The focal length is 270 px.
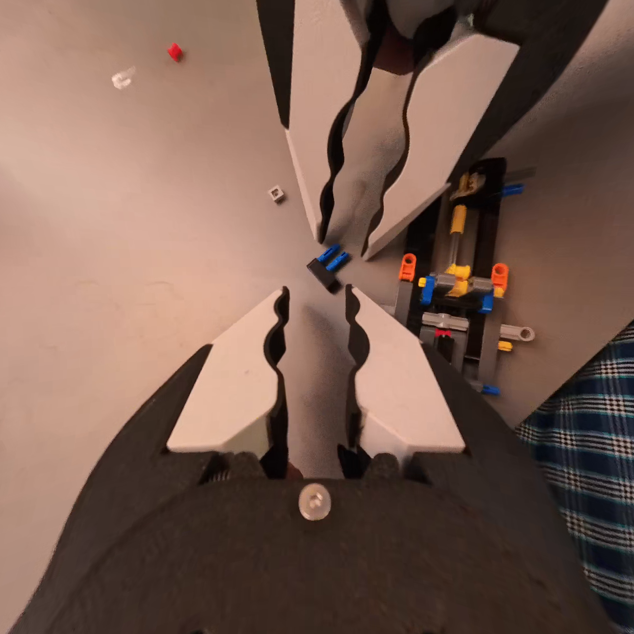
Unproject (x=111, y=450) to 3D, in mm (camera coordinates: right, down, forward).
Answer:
(-48, 31, 62)

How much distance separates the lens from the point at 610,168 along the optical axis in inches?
6.02

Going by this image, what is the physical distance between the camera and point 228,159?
189 millimetres

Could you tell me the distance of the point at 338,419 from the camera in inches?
6.28

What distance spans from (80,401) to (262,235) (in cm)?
17.1

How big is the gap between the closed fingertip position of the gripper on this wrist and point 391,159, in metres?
0.101

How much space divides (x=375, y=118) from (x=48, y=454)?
31.8 cm

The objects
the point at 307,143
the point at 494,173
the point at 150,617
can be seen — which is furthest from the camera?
the point at 494,173

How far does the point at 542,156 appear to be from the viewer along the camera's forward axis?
15.9 centimetres

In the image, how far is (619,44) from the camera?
15.9 centimetres

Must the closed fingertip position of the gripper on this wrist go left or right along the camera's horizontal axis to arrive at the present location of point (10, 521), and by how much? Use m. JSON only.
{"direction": "left", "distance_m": 0.210}

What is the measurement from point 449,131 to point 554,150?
0.391 feet

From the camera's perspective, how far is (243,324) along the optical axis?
0.103m

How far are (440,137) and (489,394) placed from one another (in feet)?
0.431

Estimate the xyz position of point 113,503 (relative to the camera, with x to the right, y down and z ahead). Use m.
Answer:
(-0.040, 0.037, 0.052)

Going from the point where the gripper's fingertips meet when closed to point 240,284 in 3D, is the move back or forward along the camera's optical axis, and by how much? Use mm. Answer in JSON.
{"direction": "forward", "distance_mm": 26}

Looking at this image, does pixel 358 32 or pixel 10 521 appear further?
pixel 10 521

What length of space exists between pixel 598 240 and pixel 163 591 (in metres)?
0.228

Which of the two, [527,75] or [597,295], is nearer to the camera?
[527,75]

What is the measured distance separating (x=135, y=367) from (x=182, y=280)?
67 millimetres

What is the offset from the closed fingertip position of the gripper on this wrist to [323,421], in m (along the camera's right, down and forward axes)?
(0.004, 0.079, 0.009)

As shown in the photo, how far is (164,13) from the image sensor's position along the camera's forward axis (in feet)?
0.687

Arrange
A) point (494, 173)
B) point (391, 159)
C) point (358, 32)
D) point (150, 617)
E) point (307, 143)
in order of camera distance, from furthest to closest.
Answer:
point (391, 159) > point (494, 173) > point (307, 143) > point (358, 32) > point (150, 617)

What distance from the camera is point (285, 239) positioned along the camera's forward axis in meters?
0.176

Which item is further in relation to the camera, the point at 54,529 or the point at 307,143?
the point at 54,529

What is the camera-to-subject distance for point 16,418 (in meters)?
0.190

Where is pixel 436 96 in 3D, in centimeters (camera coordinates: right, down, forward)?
(3.9, -7.3, 8.8)
